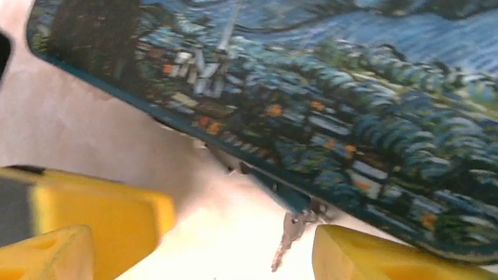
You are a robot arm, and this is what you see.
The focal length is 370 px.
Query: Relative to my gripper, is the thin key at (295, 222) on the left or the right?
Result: right
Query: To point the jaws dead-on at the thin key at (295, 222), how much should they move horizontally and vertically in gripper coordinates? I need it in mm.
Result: right 39; down 40
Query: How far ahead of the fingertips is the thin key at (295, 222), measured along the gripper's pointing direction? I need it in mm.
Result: 49
